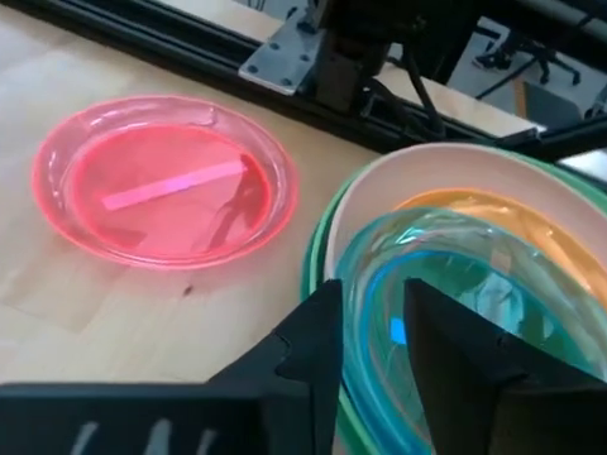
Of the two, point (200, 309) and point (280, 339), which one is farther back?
Point (200, 309).
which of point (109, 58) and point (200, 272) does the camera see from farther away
Point (109, 58).
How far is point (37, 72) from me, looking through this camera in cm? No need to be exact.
31cm.
